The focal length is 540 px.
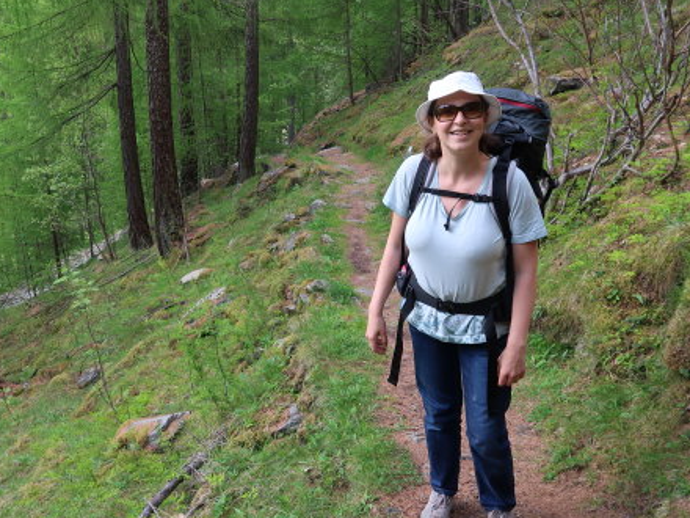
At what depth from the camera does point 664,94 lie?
16.7 ft

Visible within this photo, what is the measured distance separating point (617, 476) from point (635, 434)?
1.13 feet

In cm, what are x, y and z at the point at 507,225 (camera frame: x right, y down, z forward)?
(69, -15, 243)

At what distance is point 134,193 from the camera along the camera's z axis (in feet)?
48.3

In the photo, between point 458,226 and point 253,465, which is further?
point 253,465

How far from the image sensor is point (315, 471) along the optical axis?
11.7 feet

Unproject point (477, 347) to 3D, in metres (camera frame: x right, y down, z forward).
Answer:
(0.62, 0.42, 2.65)

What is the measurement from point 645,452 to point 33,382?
9335 millimetres

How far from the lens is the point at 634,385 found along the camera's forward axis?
388 cm

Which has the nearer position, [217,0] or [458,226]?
[458,226]

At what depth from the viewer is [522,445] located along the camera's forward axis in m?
3.88

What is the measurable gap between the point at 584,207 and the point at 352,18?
18947mm

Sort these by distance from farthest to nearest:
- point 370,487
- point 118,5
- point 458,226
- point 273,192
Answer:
point 273,192 > point 118,5 > point 370,487 > point 458,226

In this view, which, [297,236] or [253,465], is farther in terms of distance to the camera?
[297,236]

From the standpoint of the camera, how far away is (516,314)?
2.51m

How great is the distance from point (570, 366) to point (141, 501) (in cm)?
359

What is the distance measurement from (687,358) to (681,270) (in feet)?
2.68

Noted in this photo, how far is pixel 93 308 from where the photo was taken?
11.5m

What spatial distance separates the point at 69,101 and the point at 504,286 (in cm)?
1434

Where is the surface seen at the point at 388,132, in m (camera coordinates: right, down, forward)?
(1.30, -3.97, 17.31)

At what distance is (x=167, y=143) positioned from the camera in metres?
11.0

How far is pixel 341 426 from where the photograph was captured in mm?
3974

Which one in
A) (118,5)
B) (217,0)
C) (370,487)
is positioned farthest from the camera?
(217,0)
